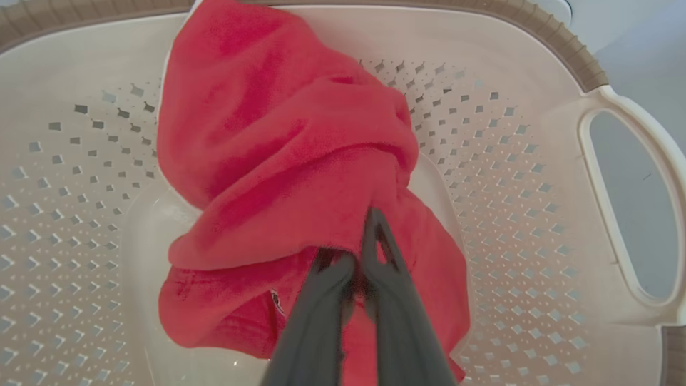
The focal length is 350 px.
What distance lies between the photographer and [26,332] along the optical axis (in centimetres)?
16.8

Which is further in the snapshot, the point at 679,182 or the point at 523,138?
the point at 523,138

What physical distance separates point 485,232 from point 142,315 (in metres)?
0.24

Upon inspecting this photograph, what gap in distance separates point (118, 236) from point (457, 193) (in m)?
0.24

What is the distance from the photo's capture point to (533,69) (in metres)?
0.18

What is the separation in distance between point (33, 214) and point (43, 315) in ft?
0.18

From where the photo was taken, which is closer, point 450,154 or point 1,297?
point 1,297

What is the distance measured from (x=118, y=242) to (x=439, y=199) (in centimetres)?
23.2

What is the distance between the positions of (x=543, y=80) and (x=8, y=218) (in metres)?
0.28

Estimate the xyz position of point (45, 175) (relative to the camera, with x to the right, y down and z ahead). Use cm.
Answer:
(-16.6, -1.0, 19.5)

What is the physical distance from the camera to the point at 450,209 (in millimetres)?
257

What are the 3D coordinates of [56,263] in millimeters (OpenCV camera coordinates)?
(-164, 40, 201)

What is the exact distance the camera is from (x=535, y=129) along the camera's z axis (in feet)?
0.63

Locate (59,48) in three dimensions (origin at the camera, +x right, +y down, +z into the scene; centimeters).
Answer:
(-14.0, -7.1, 17.0)

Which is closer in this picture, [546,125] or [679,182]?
[679,182]

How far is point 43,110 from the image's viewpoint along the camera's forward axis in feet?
0.60

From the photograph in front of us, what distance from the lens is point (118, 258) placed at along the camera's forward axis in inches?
9.53

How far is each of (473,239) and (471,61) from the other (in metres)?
0.12

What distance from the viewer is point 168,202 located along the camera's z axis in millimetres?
261

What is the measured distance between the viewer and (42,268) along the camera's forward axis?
0.627 feet

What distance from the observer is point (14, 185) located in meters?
0.18
